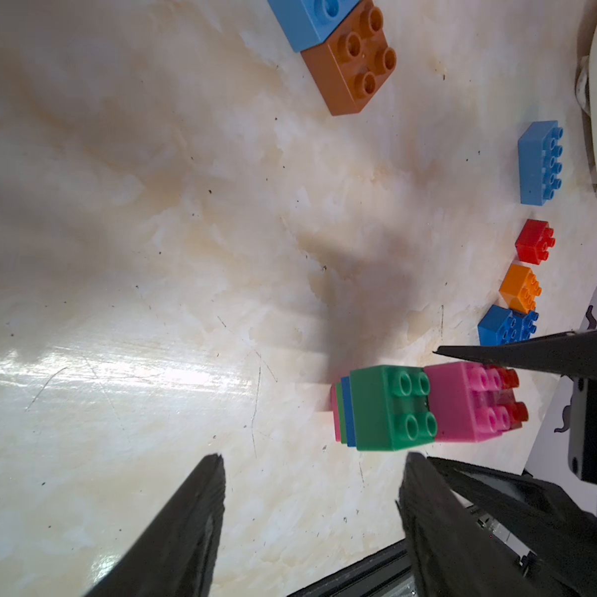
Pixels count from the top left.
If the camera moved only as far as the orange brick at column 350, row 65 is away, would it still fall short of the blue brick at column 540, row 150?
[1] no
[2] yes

2

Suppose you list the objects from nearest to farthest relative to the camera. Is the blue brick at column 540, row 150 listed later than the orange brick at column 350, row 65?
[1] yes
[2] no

1

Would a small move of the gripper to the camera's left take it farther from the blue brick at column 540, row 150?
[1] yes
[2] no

1

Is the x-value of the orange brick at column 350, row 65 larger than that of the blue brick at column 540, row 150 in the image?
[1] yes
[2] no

2

